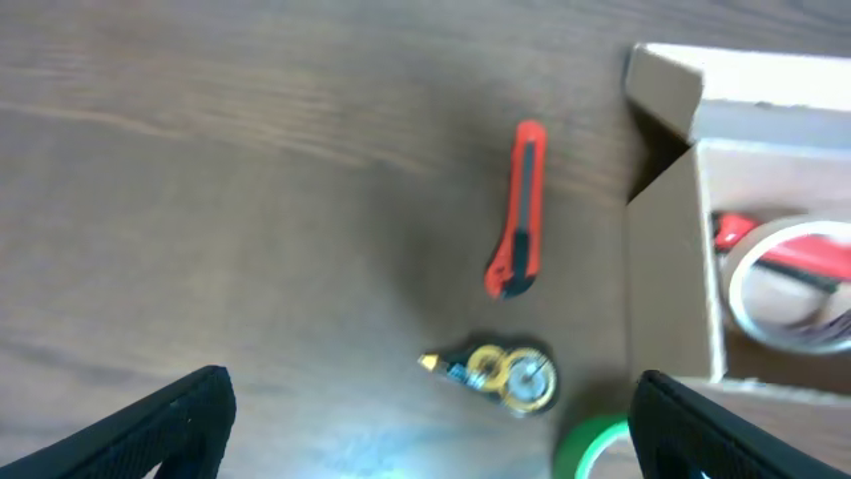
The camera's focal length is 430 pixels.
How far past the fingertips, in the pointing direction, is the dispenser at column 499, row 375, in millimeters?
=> 167 millimeters
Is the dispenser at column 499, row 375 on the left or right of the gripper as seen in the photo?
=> Right
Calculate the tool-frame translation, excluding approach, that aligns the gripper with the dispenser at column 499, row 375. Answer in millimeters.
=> Right: 52 millimeters, then down: 153 millimeters
